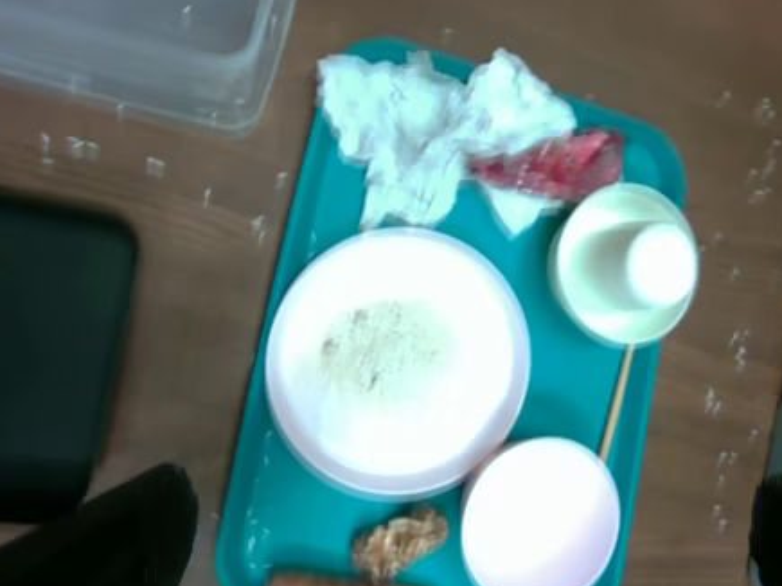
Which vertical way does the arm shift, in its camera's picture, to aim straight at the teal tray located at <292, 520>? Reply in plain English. Head down to aim at the teal tray.
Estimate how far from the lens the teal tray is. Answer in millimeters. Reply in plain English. Somewhere near 404 mm.
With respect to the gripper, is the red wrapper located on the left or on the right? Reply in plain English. Right for the red wrapper.
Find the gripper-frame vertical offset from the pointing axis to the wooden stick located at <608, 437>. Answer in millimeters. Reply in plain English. Shift 245 mm down.
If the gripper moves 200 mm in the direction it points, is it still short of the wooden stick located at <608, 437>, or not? yes
